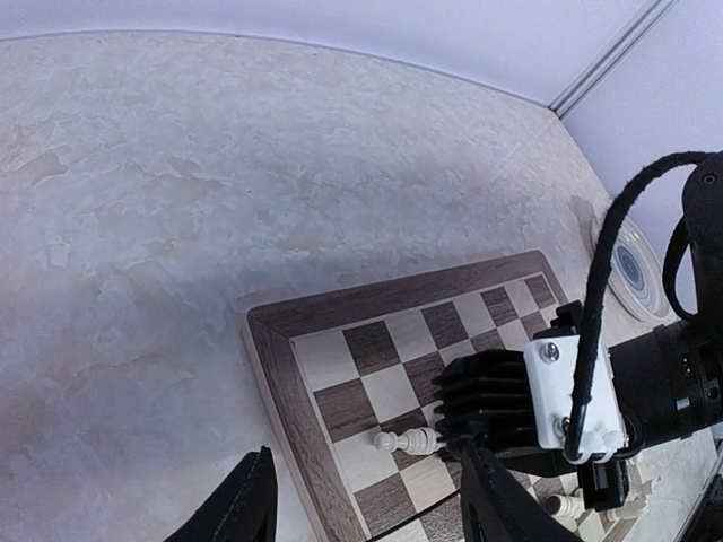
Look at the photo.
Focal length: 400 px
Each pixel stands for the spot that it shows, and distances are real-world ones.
Q1. Distance of the spot at (667, 440) relative to the spot at (46, 209)?
A1. around 14.8 inches

Q2. Estimate how far from the lens the spot at (202, 64) is.
A2. around 13.1 inches

Q3. How do the spot at (46, 209) and the spot at (635, 353) compare, which is closer to the camera?
A3. the spot at (635, 353)

Q4. What's the depth to the spot at (667, 440)?
A4. around 5.1 inches

Q5. Between the spot at (19, 248) and the spot at (513, 26), how much farther out is the latter?
A5. around 12.5 inches

